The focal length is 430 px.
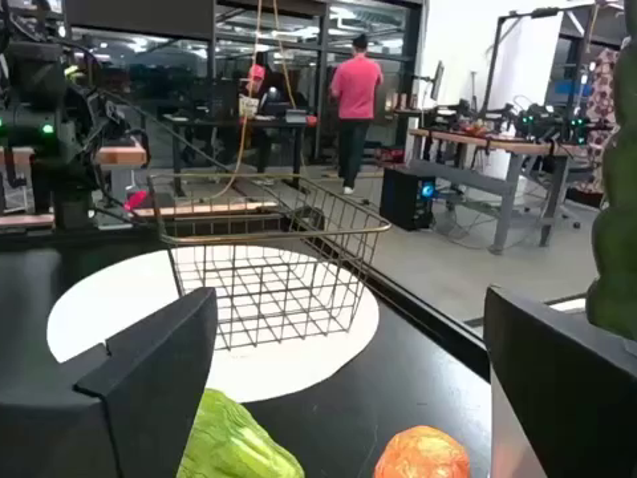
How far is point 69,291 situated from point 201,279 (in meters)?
0.152

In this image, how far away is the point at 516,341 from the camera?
0.295 ft

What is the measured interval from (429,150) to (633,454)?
396.9cm

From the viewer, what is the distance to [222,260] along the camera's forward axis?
2.050ft

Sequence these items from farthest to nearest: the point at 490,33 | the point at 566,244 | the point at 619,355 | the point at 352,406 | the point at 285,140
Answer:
the point at 285,140 > the point at 490,33 > the point at 566,244 > the point at 352,406 > the point at 619,355

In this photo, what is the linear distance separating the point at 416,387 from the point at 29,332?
37.7 centimetres

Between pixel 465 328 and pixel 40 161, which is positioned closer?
pixel 465 328

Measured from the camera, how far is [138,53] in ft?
12.712

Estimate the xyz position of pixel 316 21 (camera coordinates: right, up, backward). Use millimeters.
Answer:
(-23, 2459, -4846)

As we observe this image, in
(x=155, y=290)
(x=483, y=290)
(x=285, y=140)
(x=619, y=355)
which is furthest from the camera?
(x=285, y=140)

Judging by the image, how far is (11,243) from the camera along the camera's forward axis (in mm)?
619

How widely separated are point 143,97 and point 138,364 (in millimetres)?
4401

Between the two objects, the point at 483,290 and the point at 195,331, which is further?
the point at 483,290

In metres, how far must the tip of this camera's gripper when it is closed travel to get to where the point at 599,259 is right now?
0.121

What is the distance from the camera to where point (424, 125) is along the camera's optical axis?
388.7 centimetres

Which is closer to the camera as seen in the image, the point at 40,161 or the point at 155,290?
the point at 155,290

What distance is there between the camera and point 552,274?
2.840m

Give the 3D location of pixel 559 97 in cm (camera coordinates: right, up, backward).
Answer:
(217.7, 127.8, -385.7)

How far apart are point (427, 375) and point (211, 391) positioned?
211 mm

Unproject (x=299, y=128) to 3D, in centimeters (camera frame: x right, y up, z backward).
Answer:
(-19.3, 110.5, -429.5)

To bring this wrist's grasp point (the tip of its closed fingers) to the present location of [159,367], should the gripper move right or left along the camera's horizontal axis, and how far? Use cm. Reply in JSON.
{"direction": "left", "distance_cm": 3.8}

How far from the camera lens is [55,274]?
1.803 ft

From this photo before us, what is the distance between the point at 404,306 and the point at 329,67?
4.942m

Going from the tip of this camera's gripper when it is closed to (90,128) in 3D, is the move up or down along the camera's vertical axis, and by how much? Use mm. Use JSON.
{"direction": "up", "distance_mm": 180}

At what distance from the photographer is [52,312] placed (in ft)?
1.499

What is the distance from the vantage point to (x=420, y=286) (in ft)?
8.413

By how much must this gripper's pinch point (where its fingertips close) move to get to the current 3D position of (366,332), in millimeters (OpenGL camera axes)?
(41, -82, -354)
